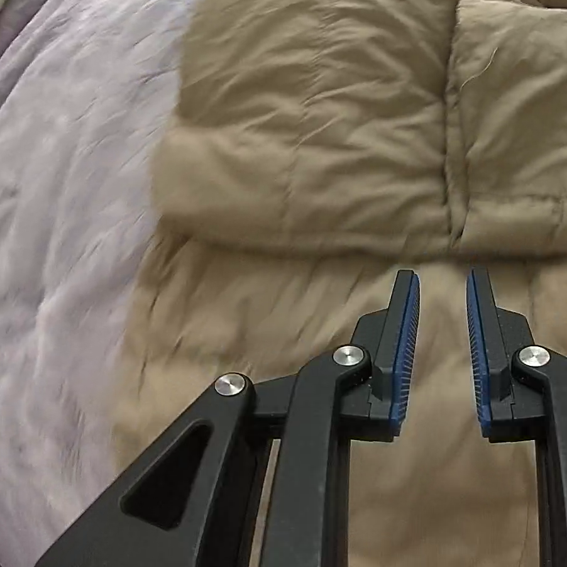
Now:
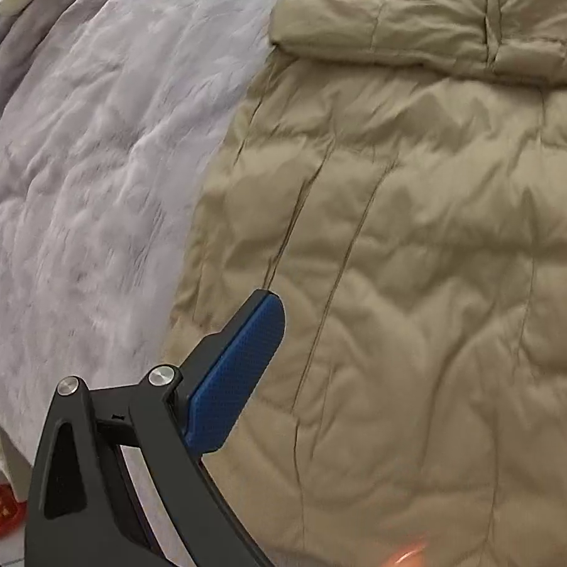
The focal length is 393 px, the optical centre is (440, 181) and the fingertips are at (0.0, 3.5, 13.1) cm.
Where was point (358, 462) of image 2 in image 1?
out of view
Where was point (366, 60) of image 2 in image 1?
[280, 251]
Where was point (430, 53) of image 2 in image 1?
[370, 235]
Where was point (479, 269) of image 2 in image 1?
[462, 523]
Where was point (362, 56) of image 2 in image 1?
[273, 246]
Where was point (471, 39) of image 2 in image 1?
[426, 202]
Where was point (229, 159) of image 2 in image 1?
[133, 378]
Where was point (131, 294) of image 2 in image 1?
[75, 486]
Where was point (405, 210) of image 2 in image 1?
[361, 470]
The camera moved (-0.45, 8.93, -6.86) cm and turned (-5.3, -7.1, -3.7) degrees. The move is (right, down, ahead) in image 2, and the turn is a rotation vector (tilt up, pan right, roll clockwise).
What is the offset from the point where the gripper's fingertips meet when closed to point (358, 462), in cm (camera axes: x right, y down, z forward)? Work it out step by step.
In image 1: out of view, so can't triangulate
Estimated depth ≈ 15.8 cm
Right of the camera ≈ -4.1 cm
Down from the camera ≈ 14.2 cm
From the fingertips = (right, down, depth) - fingertips = (-4.1, 14.2, 15.8) - (0.0, 3.5, 13.1) = (-4.1, 10.7, 2.7) cm
Between the fingers? no
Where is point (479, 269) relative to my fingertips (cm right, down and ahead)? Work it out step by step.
In image 1: (462, 523)
Lens distortion: too large to triangulate
Estimated depth ≈ 19.7 cm
Right of the camera = (x - centre x) × depth / focal length = (479 - 440) × 19.7 / 393 = 2.0 cm
Down from the camera = (y - centre y) × depth / focal length = (269 - 181) × 19.7 / 393 = 4.4 cm
From the fingertips = (right, down, depth) - fingertips = (2.0, 4.4, 19.7) - (0.0, 3.5, 13.1) = (2.0, 0.9, 6.6) cm
Between the fingers? no
